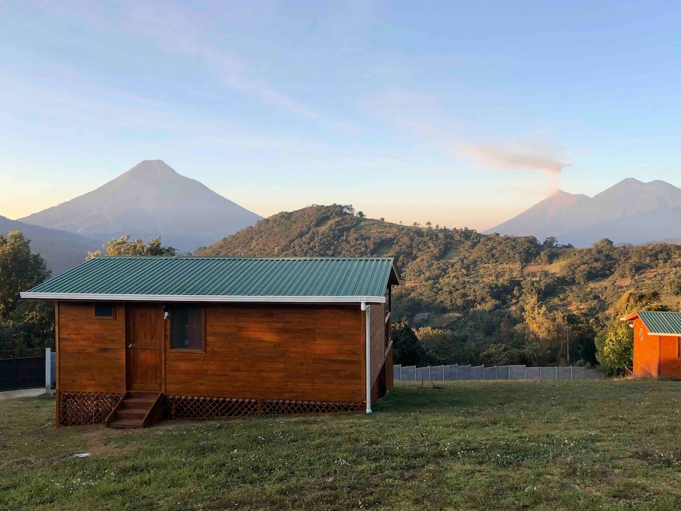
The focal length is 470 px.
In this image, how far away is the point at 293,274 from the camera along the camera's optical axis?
1227 cm

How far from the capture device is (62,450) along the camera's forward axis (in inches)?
372

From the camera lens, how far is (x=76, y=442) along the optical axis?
10.2 meters

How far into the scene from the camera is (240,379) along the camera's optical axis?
1141 cm

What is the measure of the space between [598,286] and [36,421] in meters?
71.4

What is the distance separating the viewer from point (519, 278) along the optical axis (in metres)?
75.2

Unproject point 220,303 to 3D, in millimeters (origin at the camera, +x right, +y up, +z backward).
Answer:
(-2925, -1170, -11463)

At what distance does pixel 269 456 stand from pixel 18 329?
94.5 ft

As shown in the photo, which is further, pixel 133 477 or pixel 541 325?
pixel 541 325

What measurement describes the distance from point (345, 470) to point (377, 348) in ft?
21.2

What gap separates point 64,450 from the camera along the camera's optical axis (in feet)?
30.9

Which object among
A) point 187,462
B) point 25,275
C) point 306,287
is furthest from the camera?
point 25,275

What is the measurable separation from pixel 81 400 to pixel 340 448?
7.91 m

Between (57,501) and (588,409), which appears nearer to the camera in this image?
(57,501)

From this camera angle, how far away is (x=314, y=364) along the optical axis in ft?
36.4

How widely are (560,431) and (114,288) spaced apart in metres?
10.5

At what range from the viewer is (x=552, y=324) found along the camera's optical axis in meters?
45.2

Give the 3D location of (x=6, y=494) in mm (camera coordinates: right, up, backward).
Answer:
(-4745, -3397, -6701)

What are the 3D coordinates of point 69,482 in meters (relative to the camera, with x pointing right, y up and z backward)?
(-4.03, -3.39, -7.01)

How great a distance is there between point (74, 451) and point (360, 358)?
6114 millimetres

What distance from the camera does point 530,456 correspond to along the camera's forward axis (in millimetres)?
7047

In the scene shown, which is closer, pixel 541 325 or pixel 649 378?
pixel 649 378

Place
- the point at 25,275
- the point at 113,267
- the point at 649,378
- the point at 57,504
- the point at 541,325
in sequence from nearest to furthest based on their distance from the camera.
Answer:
the point at 57,504 < the point at 113,267 < the point at 649,378 < the point at 25,275 < the point at 541,325
